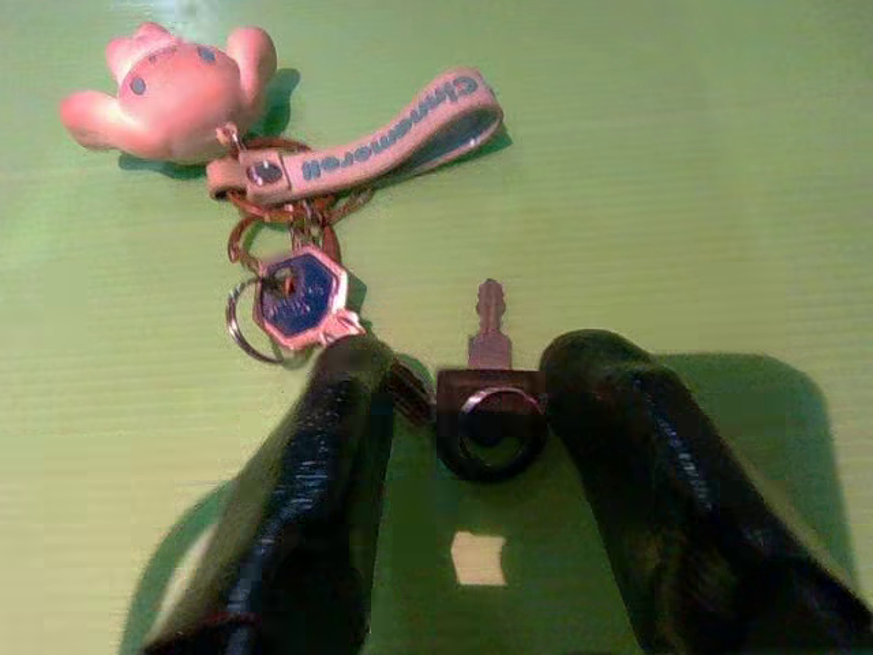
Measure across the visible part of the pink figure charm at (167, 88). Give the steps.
Actual size ≈ 3.2 cm
Opposite edges: (165, 162), (170, 34)
Size in the image = √((170 − 165)² + (162 − 34)²) = 128 px
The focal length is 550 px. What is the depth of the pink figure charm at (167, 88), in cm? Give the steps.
Depth = focal length × actual size / size in the image = 550 × 3.2 / 128 = 13.8 cm
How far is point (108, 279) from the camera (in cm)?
13.4
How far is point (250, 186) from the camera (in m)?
0.13
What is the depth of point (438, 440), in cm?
10.4
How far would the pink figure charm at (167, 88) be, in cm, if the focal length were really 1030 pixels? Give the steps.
Depth = focal length × actual size / size in the image = 1030 × 3.2 / 128 = 25.8 cm
